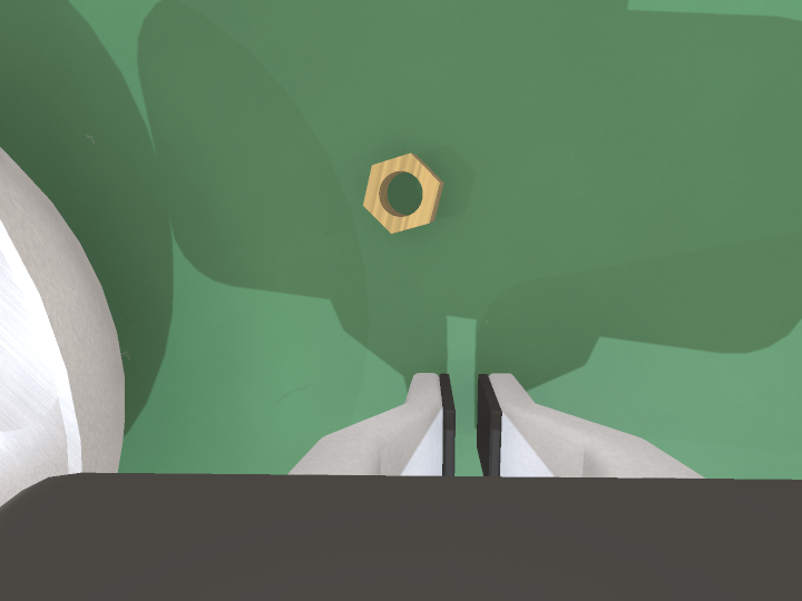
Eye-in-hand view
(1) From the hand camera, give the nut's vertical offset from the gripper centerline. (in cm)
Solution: 5.5cm up
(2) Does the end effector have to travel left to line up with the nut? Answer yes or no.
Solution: yes
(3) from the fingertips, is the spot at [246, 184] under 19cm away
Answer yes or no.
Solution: yes
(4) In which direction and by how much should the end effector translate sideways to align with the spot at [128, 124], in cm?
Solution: 8.8cm to the left
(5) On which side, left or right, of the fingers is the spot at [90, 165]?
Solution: left
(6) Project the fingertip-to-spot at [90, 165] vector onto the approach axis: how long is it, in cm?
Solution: about 2.1cm
